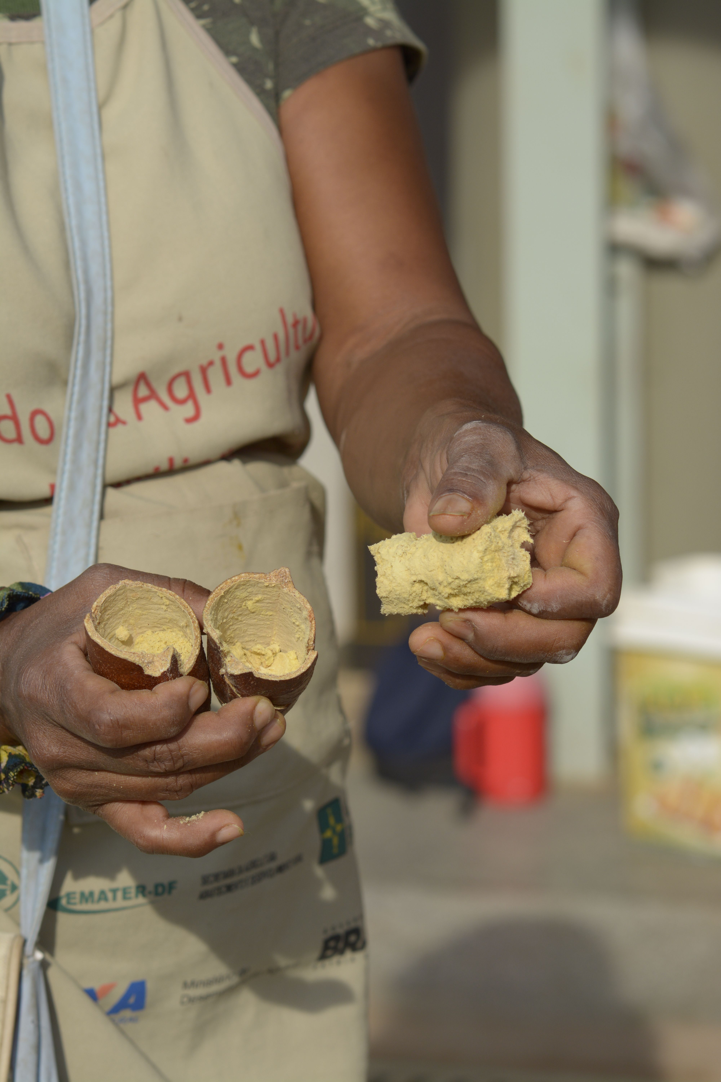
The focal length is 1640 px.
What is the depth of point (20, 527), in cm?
78.1
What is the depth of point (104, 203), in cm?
78.0
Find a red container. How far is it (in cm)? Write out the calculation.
Position in the image: (503, 741)
Edge pixels: (498, 803), (507, 684)
Apparent size = sqrt((507 - 498)^2 + (803 - 684)^2) = 119 px
Real size ≈ 13.3 cm
Distance from the camera = focal length * real size / apparent size = 1640 * 13.3 / 119 = 183.3 cm
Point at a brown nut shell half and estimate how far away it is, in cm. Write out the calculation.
Position in the image: (260, 638)
Edge pixels: (251, 572), (277, 709)
Apparent size = sqrt((277 - 251)^2 + (709 - 572)^2) = 139 px
Real size ≈ 6.2 cm
Distance from the camera = focal length * real size / apparent size = 1640 * 6.2 / 139 = 73.2 cm
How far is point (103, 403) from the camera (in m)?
0.784
